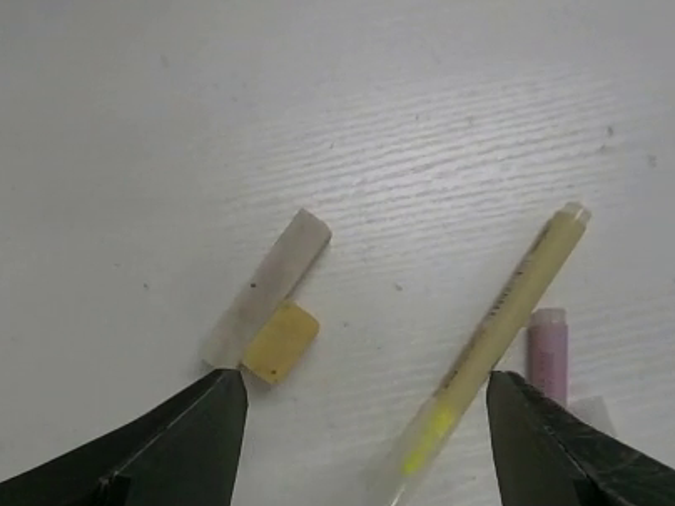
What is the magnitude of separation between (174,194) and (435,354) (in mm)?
100

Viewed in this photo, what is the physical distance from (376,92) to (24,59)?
114 mm

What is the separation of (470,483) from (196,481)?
12.3 cm

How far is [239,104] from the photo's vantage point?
0.735 ft

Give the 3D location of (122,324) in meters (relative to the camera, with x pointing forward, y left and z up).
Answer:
(0.211, 0.068, -0.023)

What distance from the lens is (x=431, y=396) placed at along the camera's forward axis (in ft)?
0.690

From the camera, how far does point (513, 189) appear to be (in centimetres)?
22.3

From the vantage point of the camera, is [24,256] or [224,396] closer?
[224,396]

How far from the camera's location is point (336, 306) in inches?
8.45

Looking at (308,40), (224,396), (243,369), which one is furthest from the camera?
(308,40)

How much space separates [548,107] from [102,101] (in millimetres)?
150

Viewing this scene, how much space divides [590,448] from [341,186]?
14.4 cm

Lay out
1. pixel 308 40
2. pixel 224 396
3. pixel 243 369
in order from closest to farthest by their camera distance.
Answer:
pixel 224 396 < pixel 243 369 < pixel 308 40

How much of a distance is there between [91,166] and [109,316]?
49 mm

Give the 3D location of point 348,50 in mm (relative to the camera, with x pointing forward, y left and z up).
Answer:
(229, -4, 68)

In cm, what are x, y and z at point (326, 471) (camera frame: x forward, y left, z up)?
(20.6, 0.3, -7.0)

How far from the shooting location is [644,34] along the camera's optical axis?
235mm

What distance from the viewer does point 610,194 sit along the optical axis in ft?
0.737

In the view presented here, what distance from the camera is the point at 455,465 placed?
8.18 inches

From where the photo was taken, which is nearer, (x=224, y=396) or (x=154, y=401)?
(x=224, y=396)

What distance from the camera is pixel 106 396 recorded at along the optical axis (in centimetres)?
20.7

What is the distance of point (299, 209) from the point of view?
0.219 m

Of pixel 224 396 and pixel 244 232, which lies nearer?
pixel 224 396
